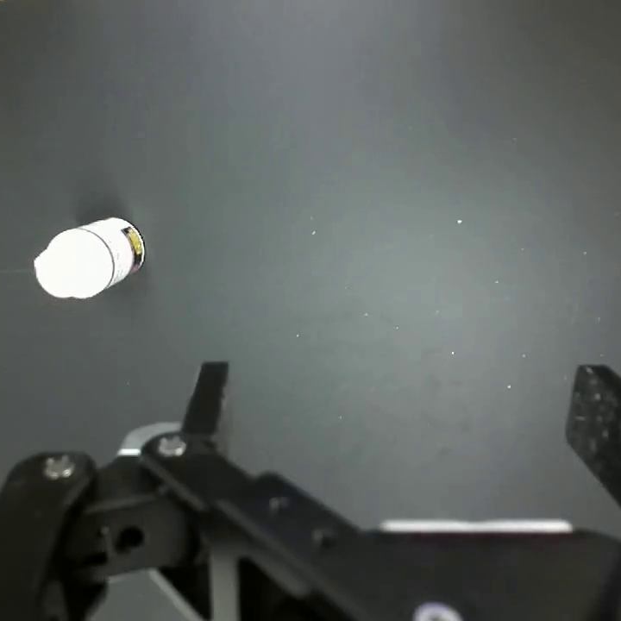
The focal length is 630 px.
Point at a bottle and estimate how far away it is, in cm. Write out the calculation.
Position in the image: (91, 258)
Endpoints: (72, 228), (106, 288)
Size in the image = sqrt((106 - 72)^2 + (288 - 228)^2) = 69 px
True size ≈ 5.6 cm
Depth = focal length * true size / size in the image = 630 * 5.6 / 69 = 51.1 cm
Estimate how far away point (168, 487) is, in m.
0.106
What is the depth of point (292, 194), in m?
0.542
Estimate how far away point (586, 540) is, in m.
0.095
